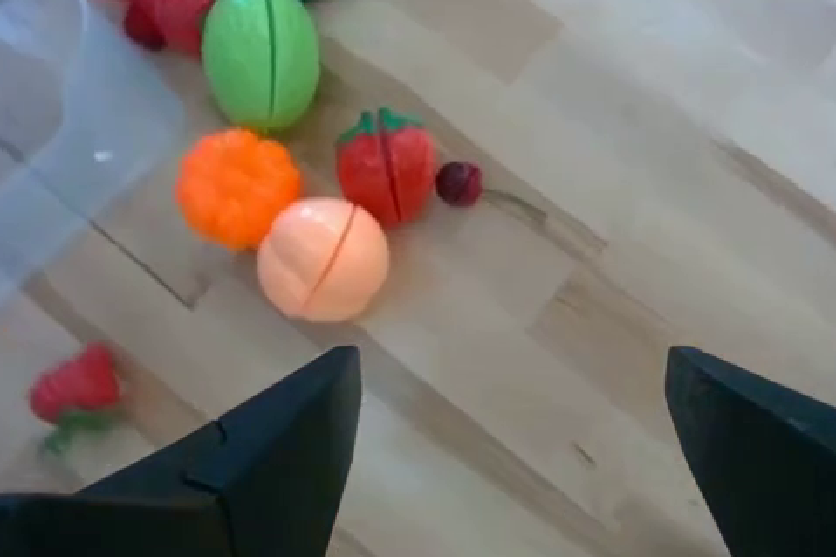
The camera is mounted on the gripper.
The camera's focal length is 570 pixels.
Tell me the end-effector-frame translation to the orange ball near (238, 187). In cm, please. 11.0 centimeters to the left, then 0.7 centimeters up, then 13.7 centimeters forward
